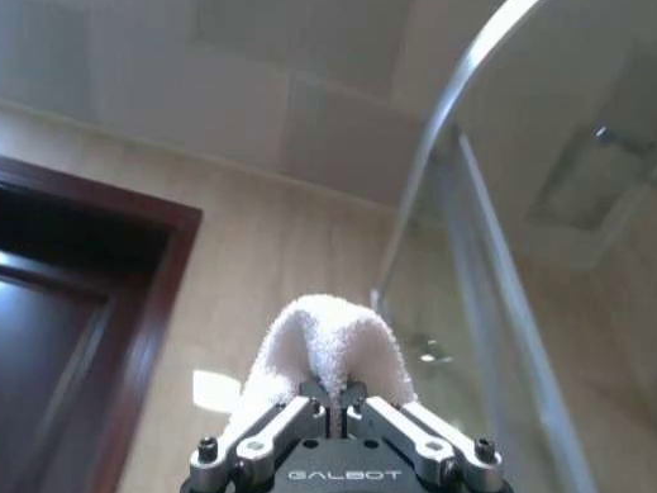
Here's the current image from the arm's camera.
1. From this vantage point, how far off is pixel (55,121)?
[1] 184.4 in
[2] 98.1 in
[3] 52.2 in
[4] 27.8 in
[3]
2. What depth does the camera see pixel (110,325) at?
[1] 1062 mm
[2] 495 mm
[1]
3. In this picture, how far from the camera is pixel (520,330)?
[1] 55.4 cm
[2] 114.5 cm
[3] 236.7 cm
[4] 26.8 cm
[1]
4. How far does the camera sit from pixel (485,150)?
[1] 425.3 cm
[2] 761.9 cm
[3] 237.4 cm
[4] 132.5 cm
[4]
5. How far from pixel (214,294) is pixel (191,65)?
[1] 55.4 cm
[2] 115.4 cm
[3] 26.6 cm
[1]
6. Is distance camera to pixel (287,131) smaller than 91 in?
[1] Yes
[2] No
[1]
